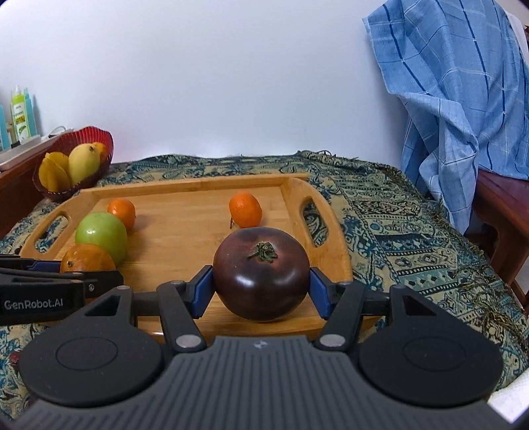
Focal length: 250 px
- width across the dark purple round tomato located at (261, 268): 0.052 m
- the red fruit bowl located at (89, 135) distance from viewpoint: 0.498 m
- closest to lens, the green apple located at (101, 229) or the dark purple round tomato located at (261, 268): the dark purple round tomato
